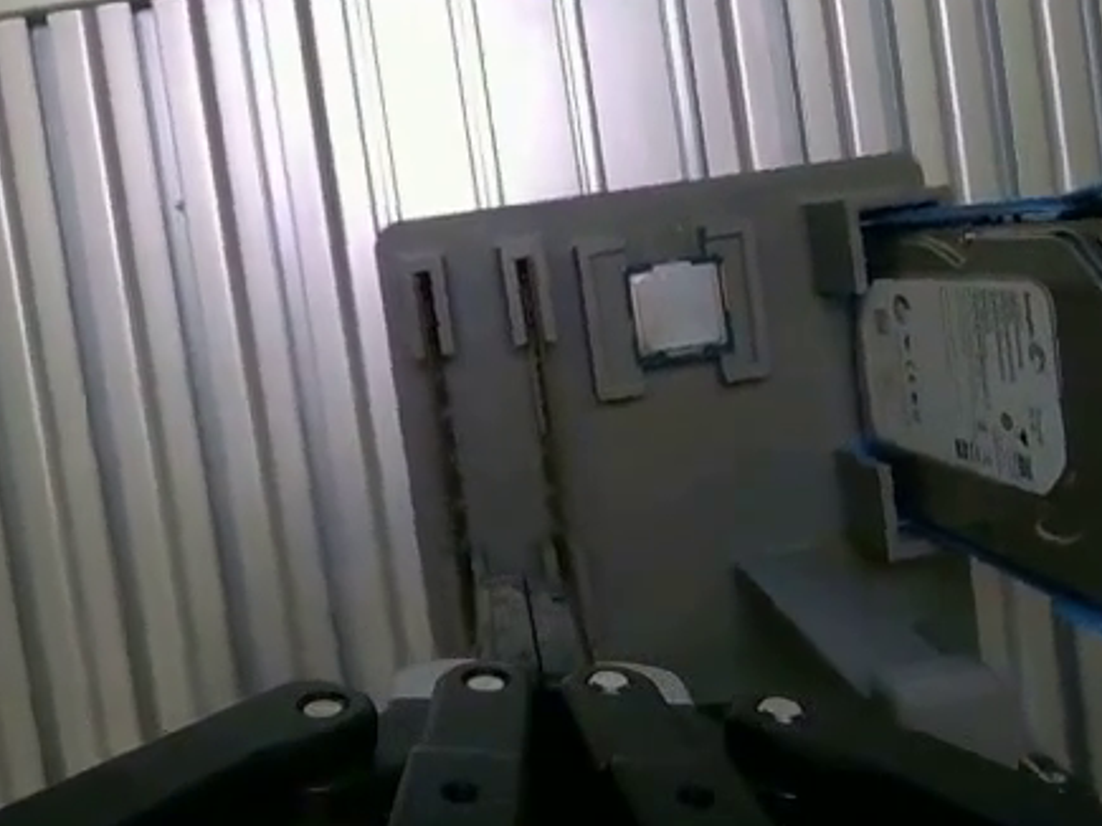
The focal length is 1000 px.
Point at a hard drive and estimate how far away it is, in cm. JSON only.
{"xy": [1039, 399], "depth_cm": 26.2}
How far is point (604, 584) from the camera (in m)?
0.374
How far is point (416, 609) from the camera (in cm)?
38.0
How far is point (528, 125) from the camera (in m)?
0.375
